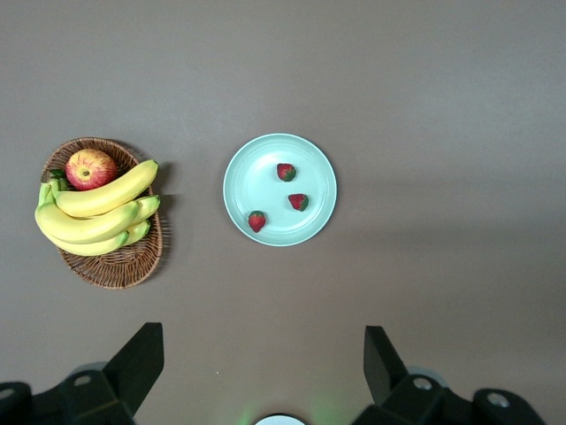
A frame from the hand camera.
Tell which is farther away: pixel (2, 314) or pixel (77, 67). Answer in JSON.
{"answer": "pixel (2, 314)"}
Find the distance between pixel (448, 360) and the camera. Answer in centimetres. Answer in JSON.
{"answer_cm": 67.7}
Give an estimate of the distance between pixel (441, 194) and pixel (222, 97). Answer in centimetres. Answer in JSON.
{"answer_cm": 42.6}
